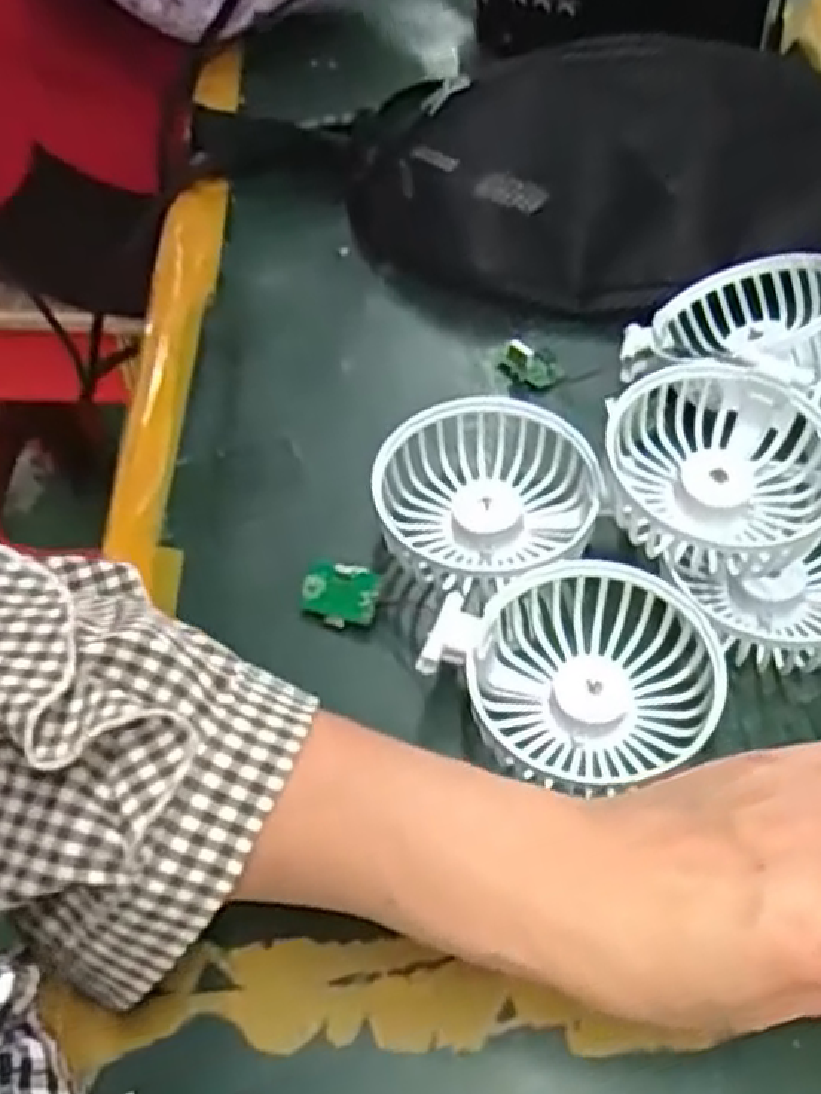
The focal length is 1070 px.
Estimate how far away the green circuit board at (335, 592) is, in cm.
41.9
